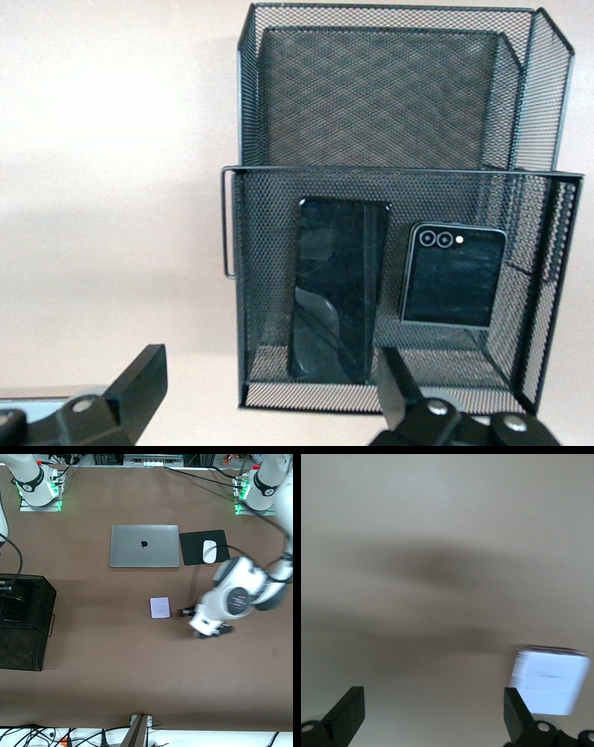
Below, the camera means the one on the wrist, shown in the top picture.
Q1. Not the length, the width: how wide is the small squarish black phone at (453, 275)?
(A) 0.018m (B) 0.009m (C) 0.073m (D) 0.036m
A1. (C) 0.073m

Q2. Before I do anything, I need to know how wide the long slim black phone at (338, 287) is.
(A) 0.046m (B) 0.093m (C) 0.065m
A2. (C) 0.065m

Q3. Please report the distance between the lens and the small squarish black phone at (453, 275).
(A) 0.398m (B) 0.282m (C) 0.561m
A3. (B) 0.282m

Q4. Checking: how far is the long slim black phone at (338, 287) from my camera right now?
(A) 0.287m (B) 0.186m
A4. (A) 0.287m

